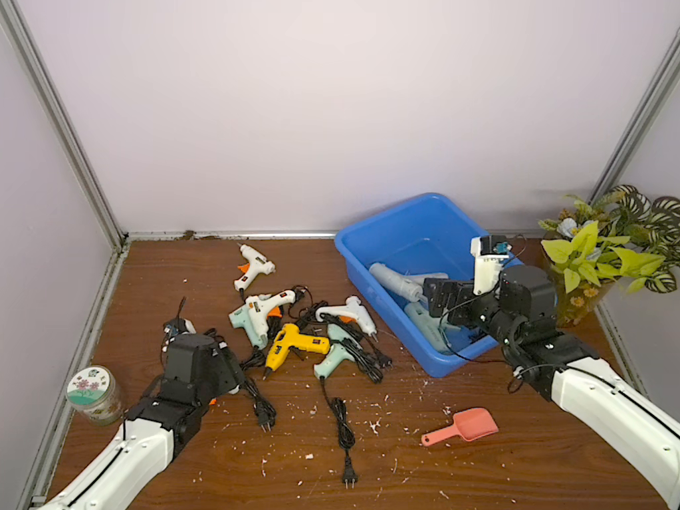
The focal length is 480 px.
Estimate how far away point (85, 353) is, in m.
1.079
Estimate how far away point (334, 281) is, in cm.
114.5
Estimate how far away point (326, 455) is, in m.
0.887
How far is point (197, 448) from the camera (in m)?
0.898
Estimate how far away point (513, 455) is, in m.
0.885
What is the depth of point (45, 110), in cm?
96.2
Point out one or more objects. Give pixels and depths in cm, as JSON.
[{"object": "small mint glue gun", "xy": [339, 352], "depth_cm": 99.7}, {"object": "potted green plant", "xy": [585, 246], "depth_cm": 87.2}, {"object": "pink plastic scoop", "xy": [477, 422], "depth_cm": 91.2}, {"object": "black power cord with plug", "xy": [346, 437], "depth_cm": 89.7}, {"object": "small white glue gun", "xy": [257, 263], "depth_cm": 117.2}]
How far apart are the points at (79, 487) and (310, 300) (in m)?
0.666
